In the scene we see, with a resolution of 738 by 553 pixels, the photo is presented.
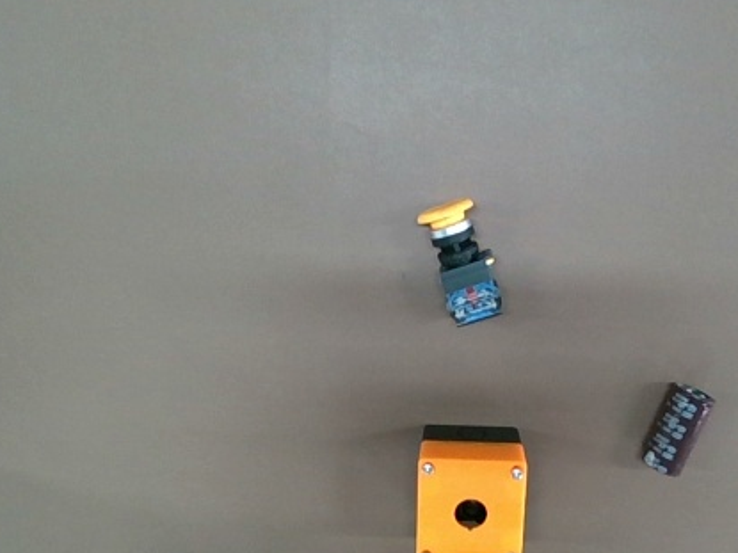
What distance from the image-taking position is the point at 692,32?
1.427 feet

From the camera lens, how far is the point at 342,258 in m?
0.49

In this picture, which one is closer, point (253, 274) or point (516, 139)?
point (516, 139)

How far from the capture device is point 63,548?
55.7cm

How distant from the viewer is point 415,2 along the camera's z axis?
455 mm

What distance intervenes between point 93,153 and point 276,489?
0.27 metres

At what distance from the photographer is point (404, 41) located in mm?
460

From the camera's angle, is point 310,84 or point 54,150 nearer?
point 310,84

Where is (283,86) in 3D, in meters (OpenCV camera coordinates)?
(-0.055, -0.125, 0.475)

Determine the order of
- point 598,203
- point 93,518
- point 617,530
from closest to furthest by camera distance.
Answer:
point 598,203 < point 617,530 < point 93,518

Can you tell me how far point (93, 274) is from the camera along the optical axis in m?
0.52

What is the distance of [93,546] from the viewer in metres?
0.55

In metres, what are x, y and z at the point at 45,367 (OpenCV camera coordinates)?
(-0.237, 0.068, 0.532)

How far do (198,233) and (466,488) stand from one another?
25.5cm

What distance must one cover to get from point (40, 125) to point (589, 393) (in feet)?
1.40

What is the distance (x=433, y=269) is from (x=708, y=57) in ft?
0.75

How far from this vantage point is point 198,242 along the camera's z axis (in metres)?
0.50

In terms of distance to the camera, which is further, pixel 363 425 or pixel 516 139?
pixel 363 425

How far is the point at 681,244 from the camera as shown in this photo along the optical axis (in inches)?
17.99

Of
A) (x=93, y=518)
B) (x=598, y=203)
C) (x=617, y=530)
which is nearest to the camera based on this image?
(x=598, y=203)

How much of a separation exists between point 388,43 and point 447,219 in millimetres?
121

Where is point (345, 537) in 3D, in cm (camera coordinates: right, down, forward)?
(-1.8, 20.3, 52.6)

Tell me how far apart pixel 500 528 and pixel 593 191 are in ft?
0.78
